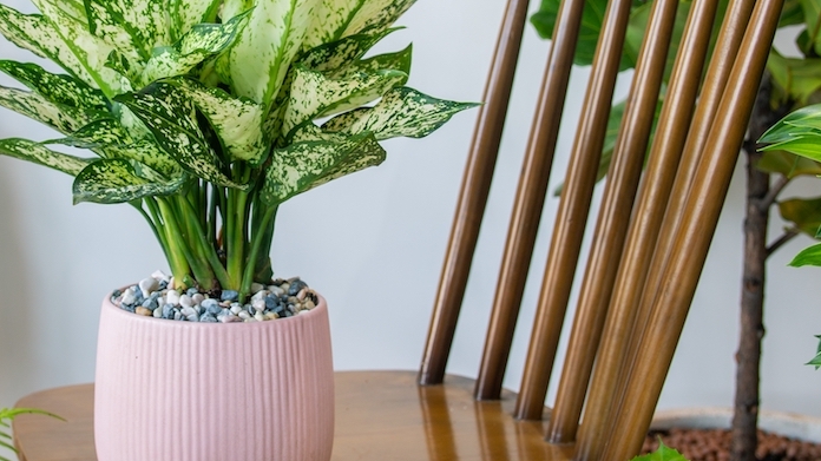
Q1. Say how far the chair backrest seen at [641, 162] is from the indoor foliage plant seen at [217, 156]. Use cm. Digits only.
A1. 39.1

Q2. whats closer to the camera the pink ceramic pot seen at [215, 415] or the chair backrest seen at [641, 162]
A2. pink ceramic pot

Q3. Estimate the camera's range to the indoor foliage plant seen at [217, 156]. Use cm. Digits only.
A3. 114.3

